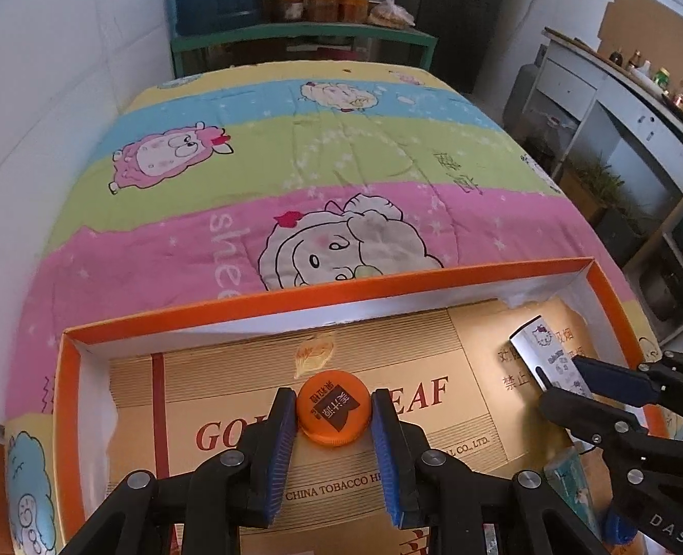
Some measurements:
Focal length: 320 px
- What distance separates the surface at (277, 151) from the camera? Tell me briefly.
- Roughly 24.3 centimeters from the viewpoint.
- Depth of the surface at (156, 305) from the viewer? Tell me briefly.
- It's roughly 14.7 centimeters from the lens.
- Between the surface at (528, 135) and the surface at (593, 329), which is at greater depth? Tell me briefly.
- The surface at (528, 135) is more distant.
- Say how far the surface at (156, 305) is from the surface at (528, 135). Tell me briefly.
- Estimated: 167.6 centimeters.
- Which sits closer to the camera, the surface at (337, 378) or the surface at (151, 277), in this frame? Tell me briefly.
- The surface at (337, 378) is nearer.
- Guess how far the surface at (514, 462) is from the lens. Tell me briefly.
- Roughly 11.3 centimeters from the viewpoint.
